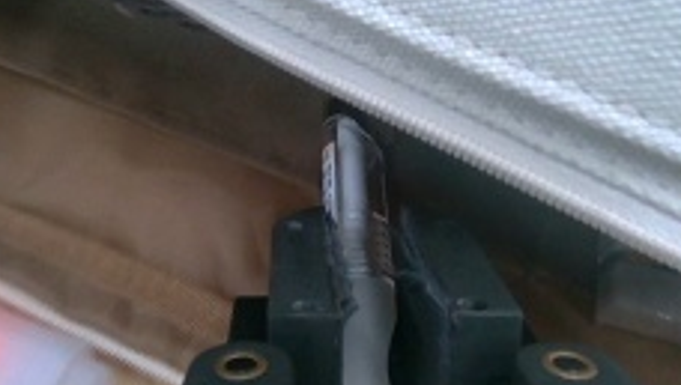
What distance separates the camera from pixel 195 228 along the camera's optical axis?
5.42 inches

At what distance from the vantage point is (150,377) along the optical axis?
12.9cm

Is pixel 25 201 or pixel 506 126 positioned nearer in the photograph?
pixel 506 126

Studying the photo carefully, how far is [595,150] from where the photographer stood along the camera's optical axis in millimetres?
74

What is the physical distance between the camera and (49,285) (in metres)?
0.13

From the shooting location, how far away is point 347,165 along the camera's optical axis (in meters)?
0.10

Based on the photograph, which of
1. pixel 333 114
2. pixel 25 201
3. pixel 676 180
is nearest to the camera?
pixel 676 180

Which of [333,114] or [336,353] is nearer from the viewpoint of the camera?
[336,353]

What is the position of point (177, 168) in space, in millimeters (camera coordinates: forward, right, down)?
(143, -36, -5)

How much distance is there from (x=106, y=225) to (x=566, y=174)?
3.86 inches

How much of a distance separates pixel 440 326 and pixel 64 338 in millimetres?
81

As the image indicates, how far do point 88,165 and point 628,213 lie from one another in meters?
0.11

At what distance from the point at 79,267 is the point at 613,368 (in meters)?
0.10

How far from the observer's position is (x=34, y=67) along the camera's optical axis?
0.15 metres

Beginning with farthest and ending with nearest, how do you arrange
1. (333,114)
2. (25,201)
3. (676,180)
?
(25,201)
(333,114)
(676,180)

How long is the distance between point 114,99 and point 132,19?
0.02m

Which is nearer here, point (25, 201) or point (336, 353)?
point (336, 353)

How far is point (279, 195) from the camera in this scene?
0.464ft

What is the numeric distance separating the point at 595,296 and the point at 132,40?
120 millimetres

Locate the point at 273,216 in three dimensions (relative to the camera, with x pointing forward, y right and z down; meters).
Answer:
(0.139, -0.015, 0.005)

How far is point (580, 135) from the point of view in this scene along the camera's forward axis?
74 mm

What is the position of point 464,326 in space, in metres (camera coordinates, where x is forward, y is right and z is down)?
(0.074, 0.014, 0.015)

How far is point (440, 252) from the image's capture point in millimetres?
90
